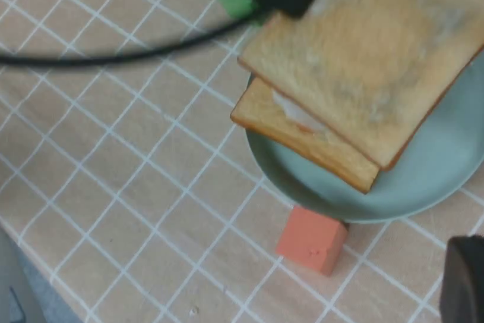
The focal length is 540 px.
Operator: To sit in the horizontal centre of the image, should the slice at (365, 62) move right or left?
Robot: left
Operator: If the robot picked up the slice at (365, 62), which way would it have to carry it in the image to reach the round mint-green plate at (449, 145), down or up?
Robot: down
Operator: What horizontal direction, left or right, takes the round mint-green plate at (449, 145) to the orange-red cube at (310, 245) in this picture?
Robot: left
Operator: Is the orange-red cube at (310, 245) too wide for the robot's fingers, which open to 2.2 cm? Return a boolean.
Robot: true
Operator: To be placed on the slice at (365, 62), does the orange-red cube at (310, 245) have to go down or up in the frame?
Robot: up
